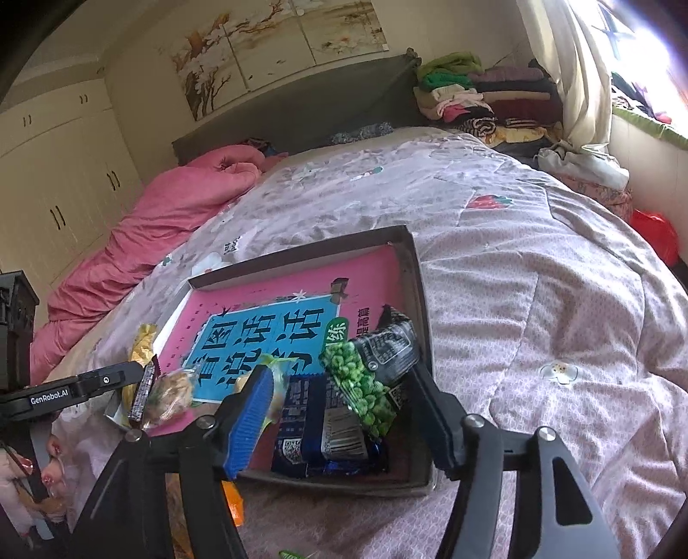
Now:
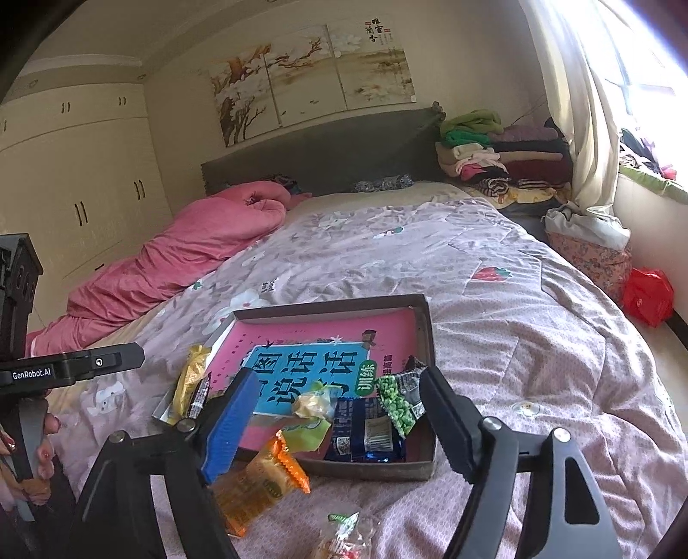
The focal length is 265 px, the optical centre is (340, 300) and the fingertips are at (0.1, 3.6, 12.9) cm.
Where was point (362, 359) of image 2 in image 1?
[330, 317]
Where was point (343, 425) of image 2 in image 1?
[294, 419]
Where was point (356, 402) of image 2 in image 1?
[314, 381]
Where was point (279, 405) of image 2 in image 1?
[228, 389]
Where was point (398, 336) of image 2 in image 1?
[376, 282]
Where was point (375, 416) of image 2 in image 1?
[339, 404]
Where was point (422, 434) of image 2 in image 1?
[412, 435]
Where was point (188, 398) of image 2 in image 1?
[135, 390]
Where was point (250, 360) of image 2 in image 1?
[204, 333]
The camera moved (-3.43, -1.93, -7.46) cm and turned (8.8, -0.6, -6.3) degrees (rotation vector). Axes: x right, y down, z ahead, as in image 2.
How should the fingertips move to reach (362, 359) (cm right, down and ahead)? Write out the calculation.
In image 1: (330, 317)
Lens distortion: small
Corrected for the turn = (330, 317) rotated by (-8.8, 0.6, 6.3) degrees = (328, 357)
Parallax in x = 328 - 362 = -34 px
Pixels from centre = 328 - 340 = -12 px
Depth = (focal length * move right - pixels from centre * move ahead) / parallax = (265 * (-3.43) - (-12) * (-7.46)) / (-34) = (-908.95 - 89.52) / (-34) = -998.47 / (-34) = 29.4 cm
Right of the camera ~ 2.4 cm
Down from the camera ~ 6.7 cm
From the fingertips = (right, down, depth) - fingertips = (2.4, 6.7, 29.4) - (0.1, 3.6, 12.9) = (2.3, 3.1, 16.5) cm
Between the fingers? no
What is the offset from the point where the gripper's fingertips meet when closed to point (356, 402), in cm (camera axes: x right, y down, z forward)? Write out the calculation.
In image 1: (314, 381)
Lens distortion: small
Corrected for the turn = (314, 381) rotated by (-8.8, 0.6, 6.3) degrees = (304, 424)
Parallax in x = 304 - 356 = -52 px
Pixels from centre = 304 - 340 = -36 px
Depth = (focal length * move right - pixels from centre * move ahead) / parallax = (265 * (-3.43) - (-36) * (-7.46)) / (-52) = (-908.95 - 268.56) / (-52) = -1177.51 / (-52) = 22.6 cm
Right of the camera ~ 1.4 cm
Down from the camera ~ 9.2 cm
From the fingertips = (right, down, depth) - fingertips = (1.4, 9.2, 22.6) - (0.1, 3.6, 12.9) = (1.3, 5.6, 9.7) cm
Between the fingers? no
